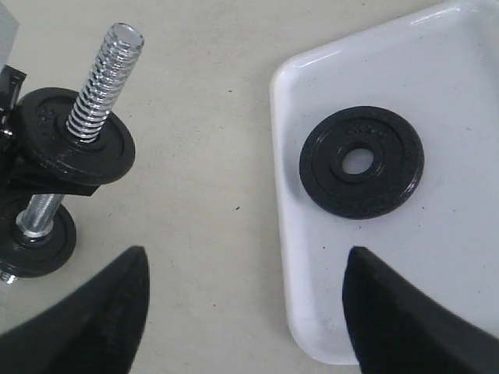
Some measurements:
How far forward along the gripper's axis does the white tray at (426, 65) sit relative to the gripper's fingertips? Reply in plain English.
That'd be 8.8 inches.
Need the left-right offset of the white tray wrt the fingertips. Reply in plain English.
Should be 5.9 inches to the right.
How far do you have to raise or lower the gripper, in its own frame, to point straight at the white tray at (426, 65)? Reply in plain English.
Move the gripper 1.7 inches up.
